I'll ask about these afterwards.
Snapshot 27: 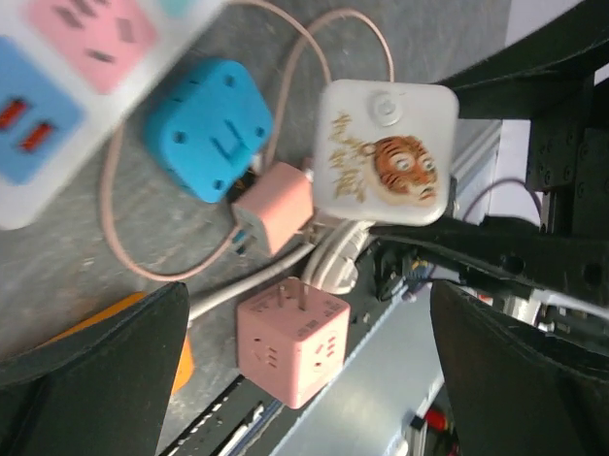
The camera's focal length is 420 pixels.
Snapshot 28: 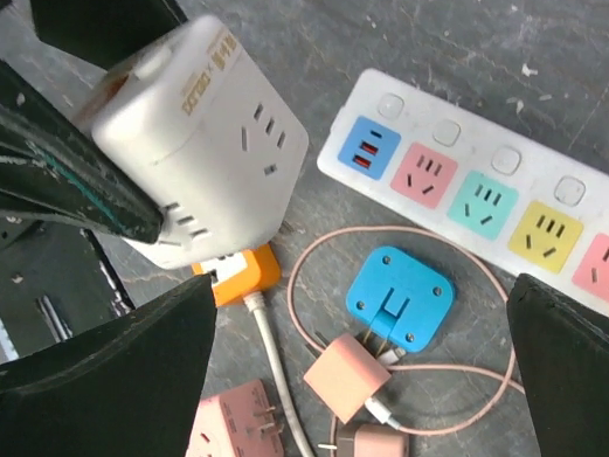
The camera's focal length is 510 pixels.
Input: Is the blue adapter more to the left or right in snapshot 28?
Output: right
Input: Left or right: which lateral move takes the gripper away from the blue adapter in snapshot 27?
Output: right
